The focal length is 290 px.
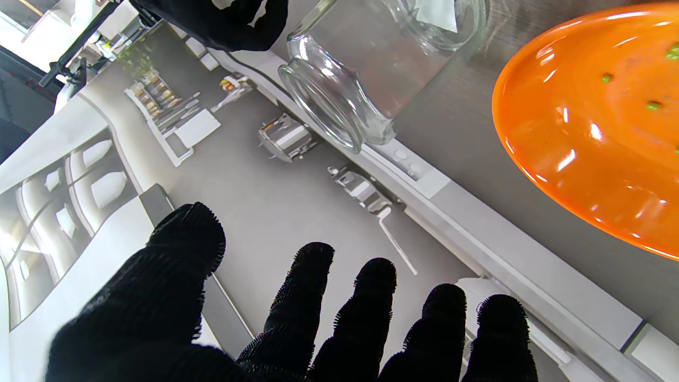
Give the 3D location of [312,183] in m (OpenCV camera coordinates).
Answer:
(-0.038, -0.039, 0.582)

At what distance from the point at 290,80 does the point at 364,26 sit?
0.069 meters

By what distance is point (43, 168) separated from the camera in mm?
802

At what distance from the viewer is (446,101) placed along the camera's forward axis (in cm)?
35.6

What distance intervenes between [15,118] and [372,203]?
3804 mm

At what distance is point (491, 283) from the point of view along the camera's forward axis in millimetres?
435

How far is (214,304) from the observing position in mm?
506

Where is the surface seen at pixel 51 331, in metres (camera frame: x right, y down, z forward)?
(-0.588, 0.270, 0.599)

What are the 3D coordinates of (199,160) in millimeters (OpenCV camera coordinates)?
(-303, -98, 666)

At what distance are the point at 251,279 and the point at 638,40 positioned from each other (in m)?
0.520

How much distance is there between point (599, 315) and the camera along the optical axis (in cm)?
39.3

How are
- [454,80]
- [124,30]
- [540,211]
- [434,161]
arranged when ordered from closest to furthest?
[454,80] → [540,211] → [434,161] → [124,30]

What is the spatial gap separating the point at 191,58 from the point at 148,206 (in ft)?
1.795

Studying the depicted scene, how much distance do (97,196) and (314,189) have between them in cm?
51.9

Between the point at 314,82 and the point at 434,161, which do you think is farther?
the point at 434,161

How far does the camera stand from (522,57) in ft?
0.540

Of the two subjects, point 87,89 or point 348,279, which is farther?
point 87,89

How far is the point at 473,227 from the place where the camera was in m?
0.480

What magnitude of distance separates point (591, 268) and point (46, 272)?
105.8cm

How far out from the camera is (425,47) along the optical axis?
0.226 metres

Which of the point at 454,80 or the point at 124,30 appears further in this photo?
the point at 124,30

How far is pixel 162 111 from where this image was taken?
31.65 inches

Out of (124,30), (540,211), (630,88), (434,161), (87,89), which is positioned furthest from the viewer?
(124,30)
